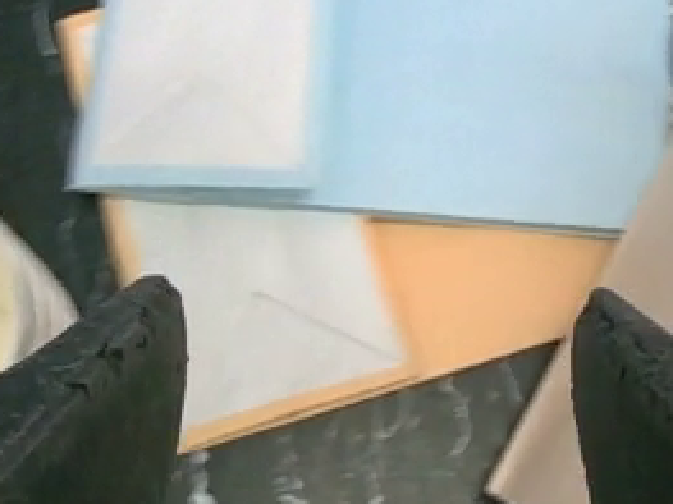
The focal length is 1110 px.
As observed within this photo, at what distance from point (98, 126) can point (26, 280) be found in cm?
18.9

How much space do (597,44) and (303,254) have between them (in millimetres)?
169

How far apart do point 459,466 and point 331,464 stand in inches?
2.08

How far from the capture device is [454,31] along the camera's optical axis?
1.666 feet

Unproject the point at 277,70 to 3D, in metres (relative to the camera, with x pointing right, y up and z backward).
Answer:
(-0.025, 0.081, -0.488)

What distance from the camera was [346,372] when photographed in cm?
46.6

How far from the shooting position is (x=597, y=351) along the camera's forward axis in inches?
5.10

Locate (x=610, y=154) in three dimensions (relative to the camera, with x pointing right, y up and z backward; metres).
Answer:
(0.123, 0.044, -0.490)

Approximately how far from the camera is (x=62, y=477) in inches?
3.85

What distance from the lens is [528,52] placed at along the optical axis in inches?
19.89

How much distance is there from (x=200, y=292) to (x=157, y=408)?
0.34 m

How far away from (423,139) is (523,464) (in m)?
0.15

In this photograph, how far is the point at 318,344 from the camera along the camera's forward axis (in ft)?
1.54

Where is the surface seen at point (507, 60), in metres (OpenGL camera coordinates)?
(0.080, 0.089, -0.504)

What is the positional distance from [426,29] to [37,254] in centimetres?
20.1

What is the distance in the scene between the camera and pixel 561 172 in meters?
0.49

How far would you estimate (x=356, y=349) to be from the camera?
46.9cm

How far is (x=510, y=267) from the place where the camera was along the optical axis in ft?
1.58
